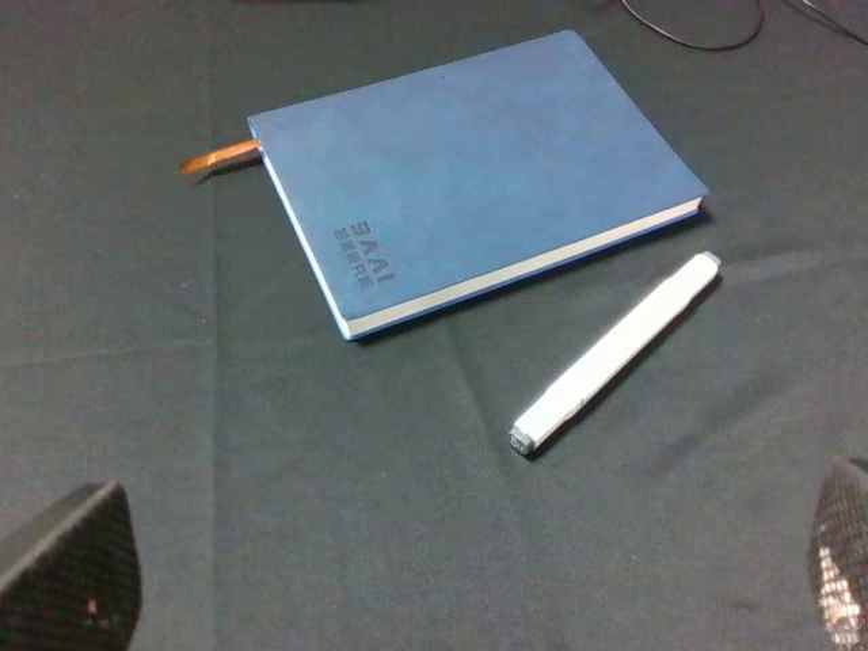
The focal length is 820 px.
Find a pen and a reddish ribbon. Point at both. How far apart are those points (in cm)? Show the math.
Pen: at (613, 353), depth ≈ 39.4 cm
Reddish ribbon: at (219, 159), depth ≈ 45.2 cm
Difference across the image ≈ 22.9 cm
Depth difference = 45.2 − 39.4 = 5.8 cm
Straight-line distance = √(difference across the image² + depth difference²) = √(22.9² + 5.8²) = 23.6 cm
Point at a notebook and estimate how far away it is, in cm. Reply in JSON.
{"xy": [475, 178], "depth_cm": 43.7}
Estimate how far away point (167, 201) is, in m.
0.45
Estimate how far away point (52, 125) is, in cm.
47.6
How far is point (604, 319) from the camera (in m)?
0.41
